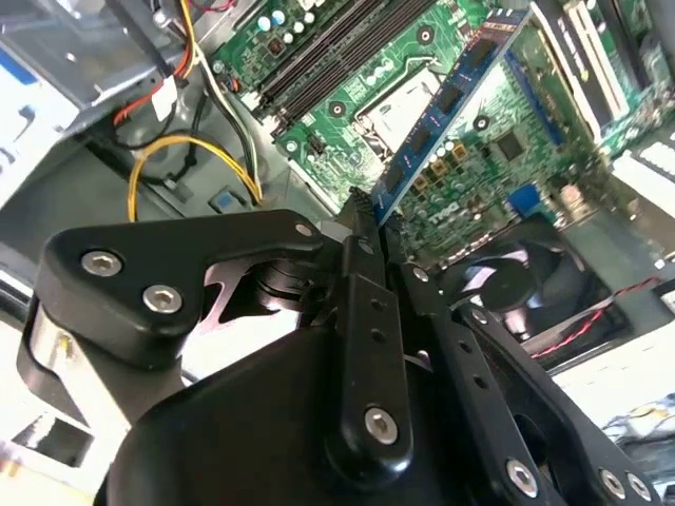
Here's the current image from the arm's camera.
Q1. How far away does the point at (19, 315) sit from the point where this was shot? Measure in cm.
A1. about 19.6 centimeters

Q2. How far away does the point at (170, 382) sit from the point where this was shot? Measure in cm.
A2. about 7.1 centimeters

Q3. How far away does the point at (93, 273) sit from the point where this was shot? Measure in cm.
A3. about 6.9 centimeters

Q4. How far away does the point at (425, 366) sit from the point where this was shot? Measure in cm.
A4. about 9.2 centimeters

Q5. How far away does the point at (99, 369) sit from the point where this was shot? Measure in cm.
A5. about 6.7 centimeters

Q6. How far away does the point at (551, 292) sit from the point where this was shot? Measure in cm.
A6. about 24.1 centimeters

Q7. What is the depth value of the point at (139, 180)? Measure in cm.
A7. about 33.2 centimeters

